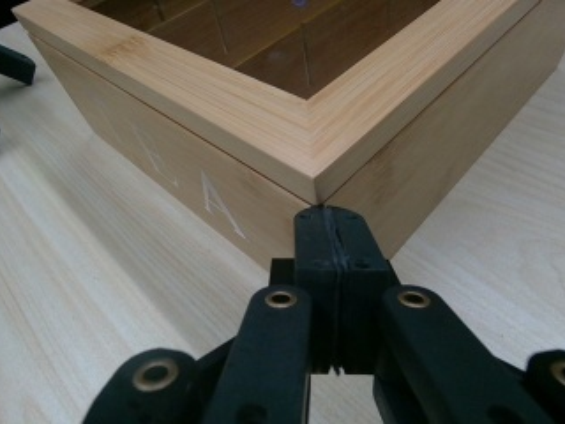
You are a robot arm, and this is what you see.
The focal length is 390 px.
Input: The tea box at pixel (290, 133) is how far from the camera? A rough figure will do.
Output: 9 centimetres
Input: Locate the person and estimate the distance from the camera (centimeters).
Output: no person visible
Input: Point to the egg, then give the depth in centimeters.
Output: not visible
